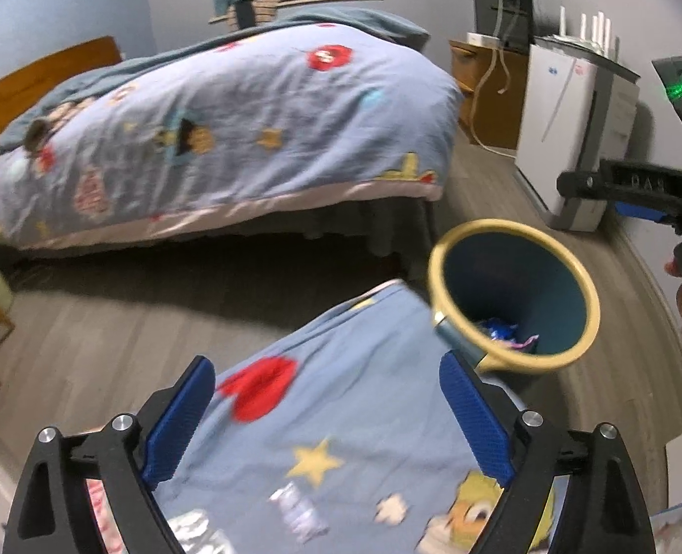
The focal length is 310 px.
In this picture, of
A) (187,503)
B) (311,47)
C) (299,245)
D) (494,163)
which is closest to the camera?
(187,503)

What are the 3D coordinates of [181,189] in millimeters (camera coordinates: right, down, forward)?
(-319, -176, 535)

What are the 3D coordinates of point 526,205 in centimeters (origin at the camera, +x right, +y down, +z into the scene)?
(66.3, -25.1, 92.3)

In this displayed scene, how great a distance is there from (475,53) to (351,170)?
1.17 m

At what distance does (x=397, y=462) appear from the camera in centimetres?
25.2

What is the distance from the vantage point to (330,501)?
230 millimetres

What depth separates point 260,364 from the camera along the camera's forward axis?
320 mm

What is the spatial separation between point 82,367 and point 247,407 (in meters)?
0.66

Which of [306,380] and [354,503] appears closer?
[354,503]

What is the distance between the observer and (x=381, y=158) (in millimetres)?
384

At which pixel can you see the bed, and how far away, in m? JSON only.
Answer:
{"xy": [229, 121], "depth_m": 0.468}

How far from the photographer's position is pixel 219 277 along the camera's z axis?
765 millimetres

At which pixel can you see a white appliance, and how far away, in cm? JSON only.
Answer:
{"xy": [557, 121], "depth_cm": 68.2}

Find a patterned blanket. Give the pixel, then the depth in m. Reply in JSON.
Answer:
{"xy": [328, 468], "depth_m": 0.253}

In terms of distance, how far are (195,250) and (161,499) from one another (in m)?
0.74

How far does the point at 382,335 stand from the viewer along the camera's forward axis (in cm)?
34.5

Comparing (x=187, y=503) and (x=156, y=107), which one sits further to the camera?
(x=156, y=107)

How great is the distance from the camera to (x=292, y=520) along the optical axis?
0.21 metres

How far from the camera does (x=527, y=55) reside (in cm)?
90.6

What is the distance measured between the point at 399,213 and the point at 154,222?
0.52 meters
